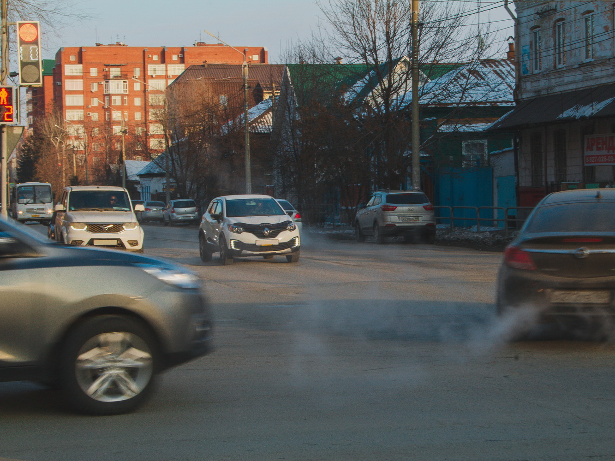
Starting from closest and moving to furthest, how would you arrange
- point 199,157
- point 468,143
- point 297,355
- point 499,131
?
point 297,355
point 499,131
point 468,143
point 199,157

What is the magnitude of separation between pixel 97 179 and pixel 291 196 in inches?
1804

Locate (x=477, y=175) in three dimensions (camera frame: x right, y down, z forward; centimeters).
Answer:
(772, -248, 3268)

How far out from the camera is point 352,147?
1177 inches

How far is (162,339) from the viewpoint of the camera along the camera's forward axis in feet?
16.8

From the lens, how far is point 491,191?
3231 centimetres

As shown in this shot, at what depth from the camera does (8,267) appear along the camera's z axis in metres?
4.77

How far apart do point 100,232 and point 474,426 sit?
1297 cm

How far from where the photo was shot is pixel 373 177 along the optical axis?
30.6 metres

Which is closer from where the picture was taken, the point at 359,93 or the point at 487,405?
the point at 487,405

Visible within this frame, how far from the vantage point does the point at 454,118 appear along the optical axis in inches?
1170

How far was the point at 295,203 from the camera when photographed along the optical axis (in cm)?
3884

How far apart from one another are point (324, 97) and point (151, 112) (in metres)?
28.6

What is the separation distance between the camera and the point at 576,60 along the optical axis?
26448mm

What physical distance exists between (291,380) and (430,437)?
1769 mm

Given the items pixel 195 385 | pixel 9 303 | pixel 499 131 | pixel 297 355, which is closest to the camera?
pixel 9 303

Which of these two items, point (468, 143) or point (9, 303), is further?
point (468, 143)

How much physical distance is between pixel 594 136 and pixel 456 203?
983 cm

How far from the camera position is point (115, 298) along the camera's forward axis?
194 inches

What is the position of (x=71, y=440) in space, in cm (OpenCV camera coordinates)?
(-150, 134, 457)

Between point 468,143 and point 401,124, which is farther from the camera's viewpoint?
point 468,143

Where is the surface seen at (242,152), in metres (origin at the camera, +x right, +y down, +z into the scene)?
(-3.98, -4.79, 43.97)

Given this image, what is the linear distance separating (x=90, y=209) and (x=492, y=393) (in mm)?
13439
